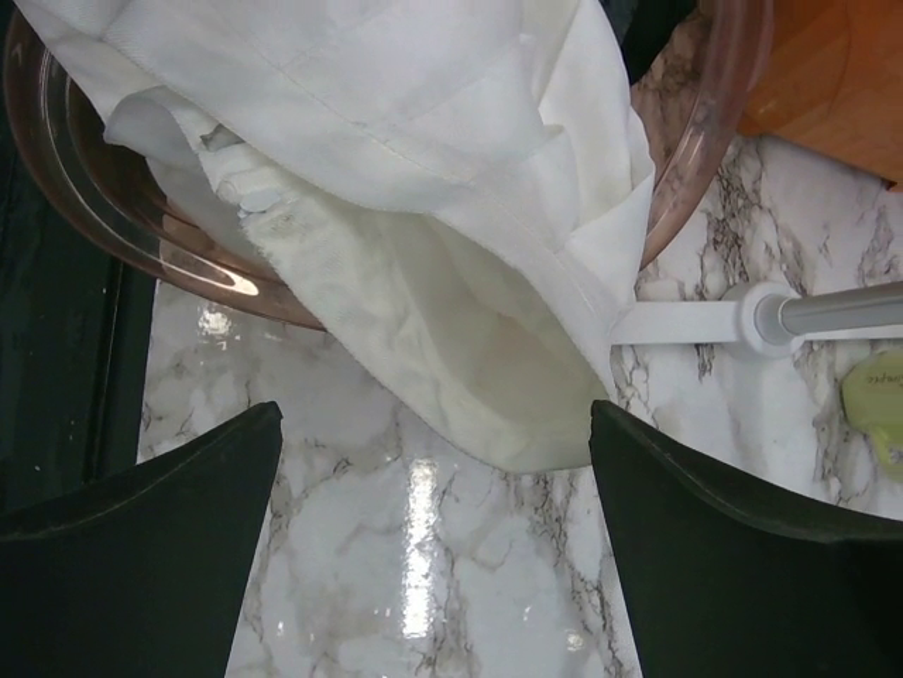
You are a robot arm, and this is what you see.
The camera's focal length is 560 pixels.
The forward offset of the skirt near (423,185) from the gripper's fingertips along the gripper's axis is 0.06 m.
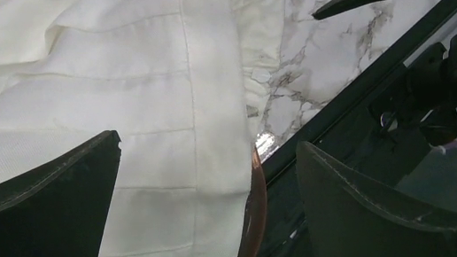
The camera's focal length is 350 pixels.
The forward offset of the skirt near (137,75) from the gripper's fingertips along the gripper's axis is 0.08 m.
